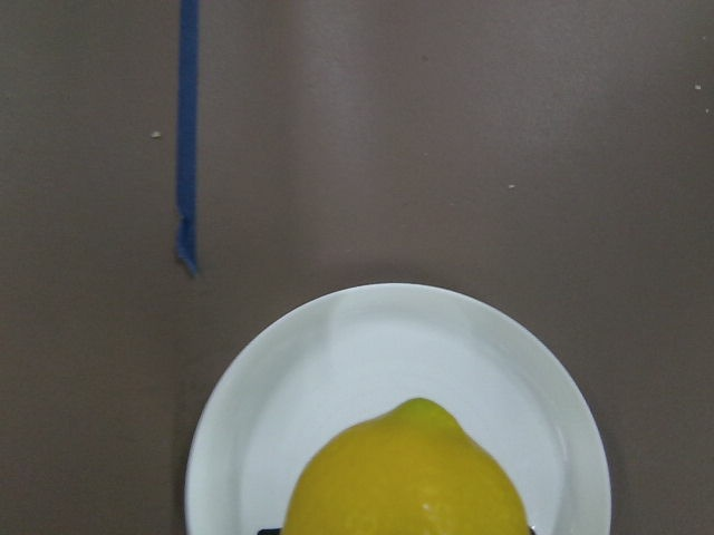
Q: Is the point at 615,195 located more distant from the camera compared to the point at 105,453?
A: yes
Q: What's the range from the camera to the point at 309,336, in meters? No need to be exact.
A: It's roughly 0.25 m from the lens.
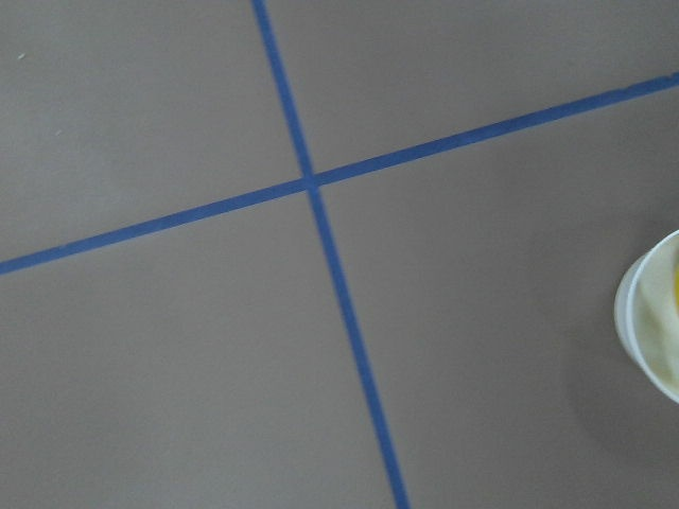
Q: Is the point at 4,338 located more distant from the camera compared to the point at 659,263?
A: yes
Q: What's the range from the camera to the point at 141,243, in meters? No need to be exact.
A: It's roughly 0.40 m from the lens.
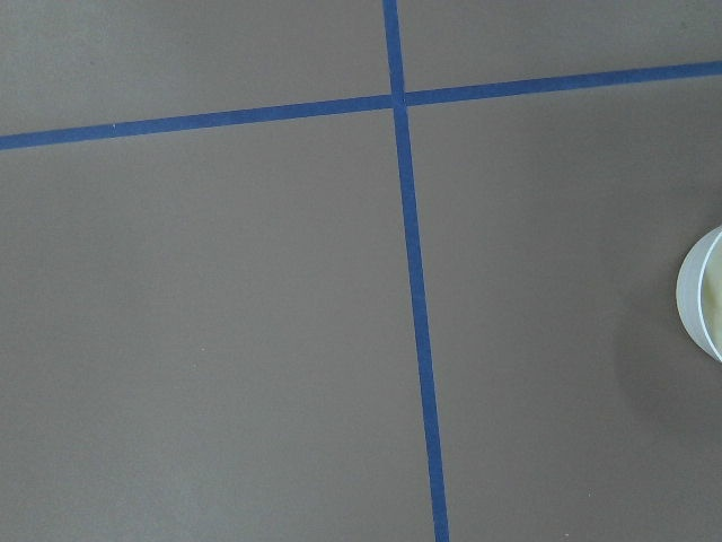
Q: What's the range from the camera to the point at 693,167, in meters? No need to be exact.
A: It's roughly 0.37 m from the lens.
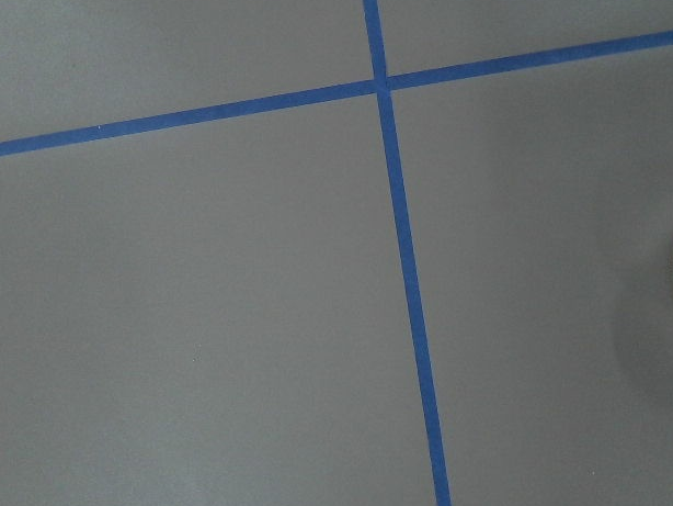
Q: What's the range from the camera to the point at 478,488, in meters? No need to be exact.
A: It's roughly 0.37 m from the lens.
